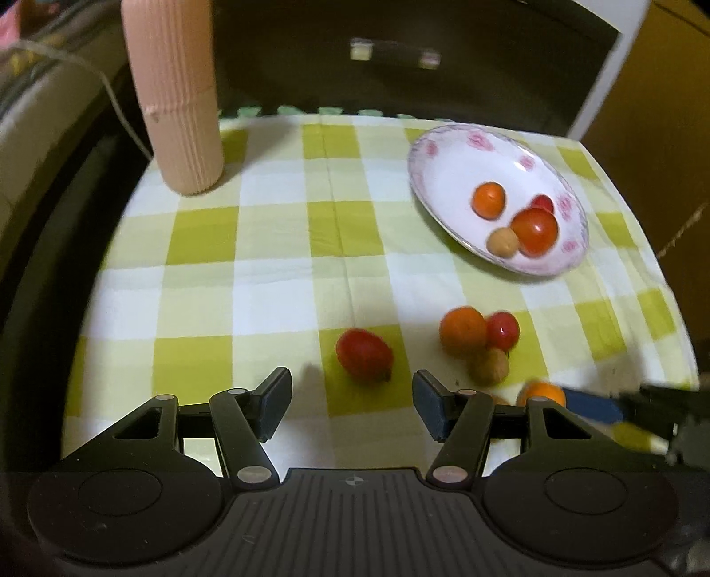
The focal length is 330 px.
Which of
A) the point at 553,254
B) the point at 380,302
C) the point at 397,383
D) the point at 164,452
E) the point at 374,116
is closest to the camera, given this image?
the point at 164,452

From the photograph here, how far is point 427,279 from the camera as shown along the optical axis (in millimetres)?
239

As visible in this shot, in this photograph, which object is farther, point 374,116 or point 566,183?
point 374,116

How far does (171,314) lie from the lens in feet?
0.646

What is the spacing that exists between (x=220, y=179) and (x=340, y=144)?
120mm

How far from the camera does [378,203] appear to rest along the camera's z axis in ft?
0.881

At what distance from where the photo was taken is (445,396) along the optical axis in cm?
10.6

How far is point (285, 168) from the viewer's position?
27.5 centimetres

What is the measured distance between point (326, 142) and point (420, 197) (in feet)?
0.413

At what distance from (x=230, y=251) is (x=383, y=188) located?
5.49 inches

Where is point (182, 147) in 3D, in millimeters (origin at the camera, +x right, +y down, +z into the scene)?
(-125, -111, 200)

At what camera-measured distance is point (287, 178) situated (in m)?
0.269

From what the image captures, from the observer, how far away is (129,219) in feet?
0.746

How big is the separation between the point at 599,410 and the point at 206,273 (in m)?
0.278

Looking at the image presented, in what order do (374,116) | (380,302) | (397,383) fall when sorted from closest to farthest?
(397,383)
(380,302)
(374,116)

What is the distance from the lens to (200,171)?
22.9 cm

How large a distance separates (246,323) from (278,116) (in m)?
0.239

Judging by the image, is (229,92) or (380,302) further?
(229,92)

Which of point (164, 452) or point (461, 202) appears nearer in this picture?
point (164, 452)

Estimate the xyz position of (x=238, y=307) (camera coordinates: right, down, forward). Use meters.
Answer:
(-0.076, 0.005, 0.208)

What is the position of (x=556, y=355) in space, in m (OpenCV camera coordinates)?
(0.158, 0.044, 0.222)

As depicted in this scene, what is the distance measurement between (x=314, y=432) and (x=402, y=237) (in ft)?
0.521

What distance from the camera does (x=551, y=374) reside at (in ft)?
0.704
